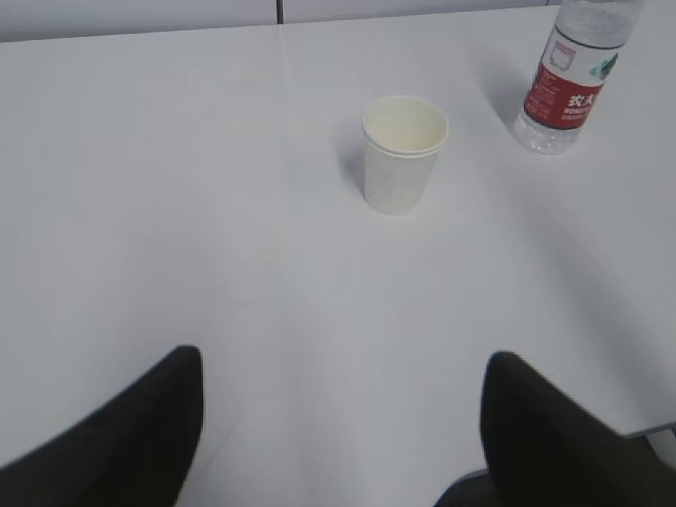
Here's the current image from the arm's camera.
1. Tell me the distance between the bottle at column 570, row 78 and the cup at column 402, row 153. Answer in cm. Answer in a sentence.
It comes to 16.3 centimeters.
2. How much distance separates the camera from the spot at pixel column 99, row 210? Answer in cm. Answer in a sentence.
That's 43.7 centimeters.
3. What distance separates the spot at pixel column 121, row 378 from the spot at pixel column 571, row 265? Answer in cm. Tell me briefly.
Somewhere around 34.6 centimeters.
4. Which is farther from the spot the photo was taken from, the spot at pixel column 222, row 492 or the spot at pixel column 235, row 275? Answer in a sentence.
The spot at pixel column 235, row 275 sits farther back.
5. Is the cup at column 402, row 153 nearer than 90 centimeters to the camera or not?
yes
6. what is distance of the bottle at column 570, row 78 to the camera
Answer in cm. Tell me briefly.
About 42.9 centimeters.
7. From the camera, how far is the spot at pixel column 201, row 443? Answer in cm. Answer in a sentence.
That's 31.9 centimeters.
